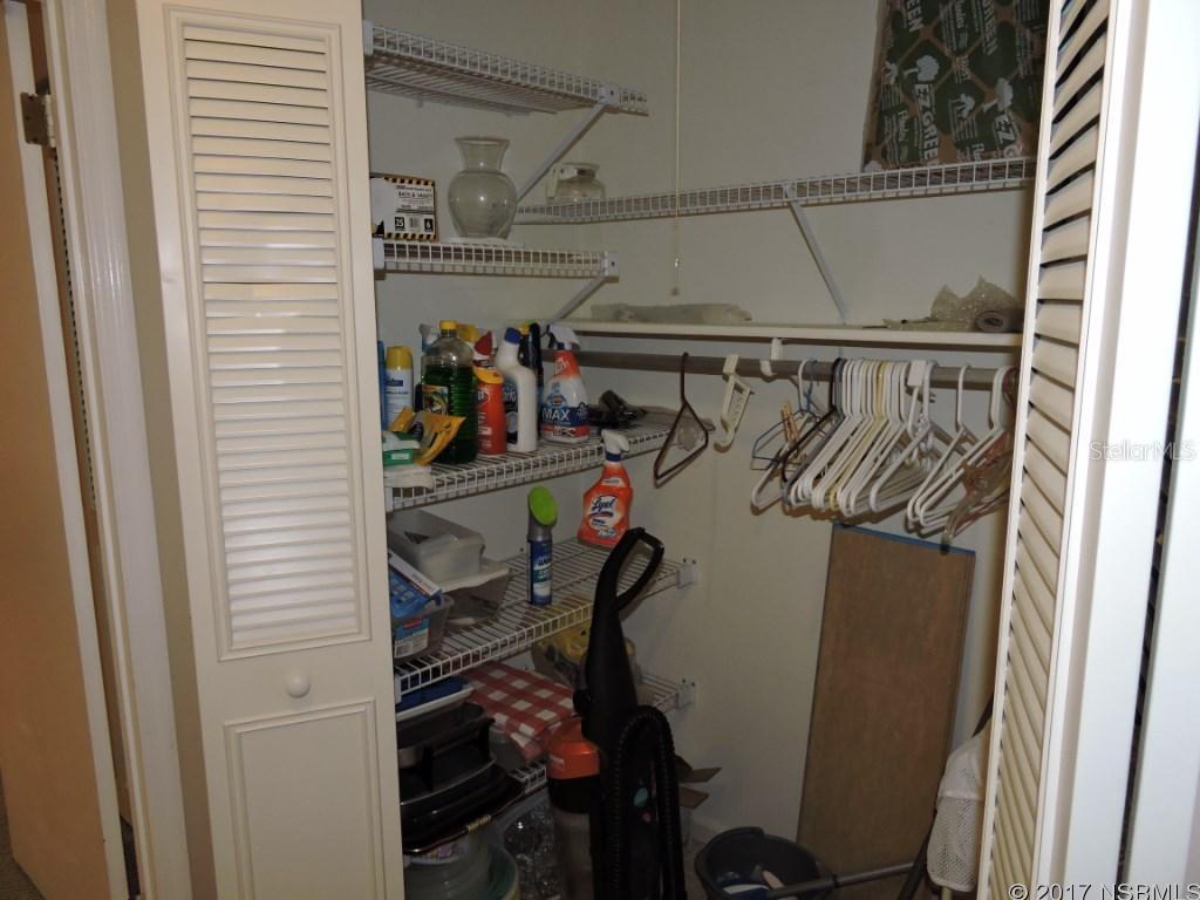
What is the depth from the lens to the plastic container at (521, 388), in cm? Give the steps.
Opposite edges: (509, 327), (528, 452)
Actual size parallel to the image plane ≈ 28.9 cm
Apparent size = √((528 − 509)² + (452 − 327)²) = 126 px
Focal length ≈ 830 px
Distance from the camera = focal length × actual size ÷ apparent size = 830 × 28.9 ÷ 126 = 190.4 cm
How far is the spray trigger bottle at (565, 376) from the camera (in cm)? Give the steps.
Opposite edges: (559, 324), (567, 443)
Actual size parallel to the image plane ≈ 28.7 cm
Apparent size = √((567 − 559)² + (443 − 324)²) = 119 px
Distance from the camera = focal length × actual size ÷ apparent size = 830 × 28.7 ÷ 119 = 200.2 cm
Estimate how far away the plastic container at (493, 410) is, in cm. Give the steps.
Opposite edges: (489, 366), (493, 456)
Actual size parallel to the image plane ≈ 20.2 cm
Apparent size = √((493 − 489)² + (456 − 366)²) = 90 px
Distance from the camera = focal length × actual size ÷ apparent size = 830 × 20.2 ÷ 90 = 186.3 cm
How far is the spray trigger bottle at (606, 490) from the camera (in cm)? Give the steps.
Opposite edges: (616, 431), (601, 547)
Actual size parallel to the image plane ≈ 27.6 cm
Apparent size = √((616 − 601)² + (547 − 431)²) = 117 px
Distance from the camera = focal length × actual size ÷ apparent size = 830 × 27.6 ÷ 117 = 195.8 cm
